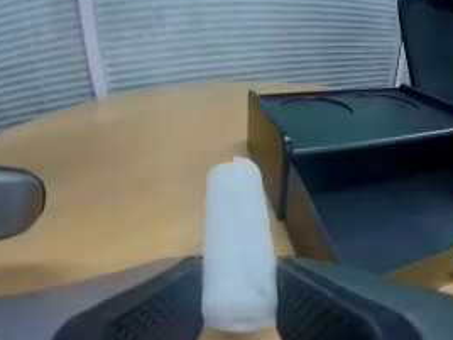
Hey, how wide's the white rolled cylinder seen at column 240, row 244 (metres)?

roughly 0.033 m

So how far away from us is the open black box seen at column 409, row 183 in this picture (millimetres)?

roughly 239 mm

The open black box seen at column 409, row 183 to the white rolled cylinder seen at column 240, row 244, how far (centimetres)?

roughly 22.2 cm

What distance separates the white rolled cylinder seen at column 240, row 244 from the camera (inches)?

roughly 4.4 in

